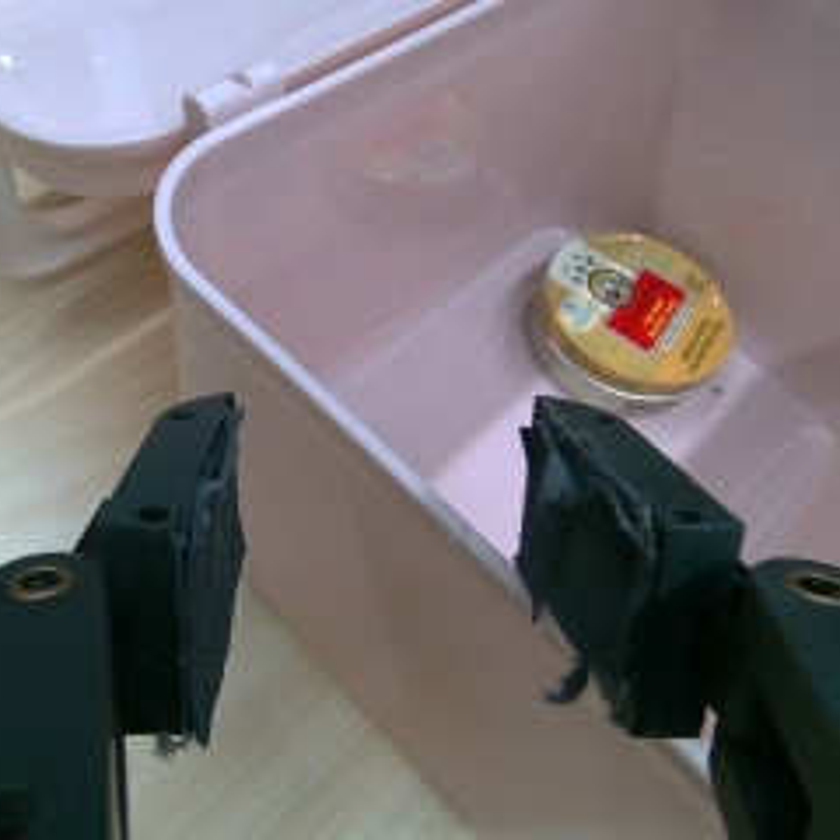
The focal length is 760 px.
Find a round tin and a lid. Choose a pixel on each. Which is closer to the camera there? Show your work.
Round tin: pixel (628, 313), depth ≈ 26.9 cm
Lid: pixel (78, 71), depth ≈ 20.3 cm
Depths: 20.3 < 26.9
Closer: lid
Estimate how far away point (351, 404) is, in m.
0.265
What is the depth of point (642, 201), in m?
0.293
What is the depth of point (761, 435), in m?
0.279
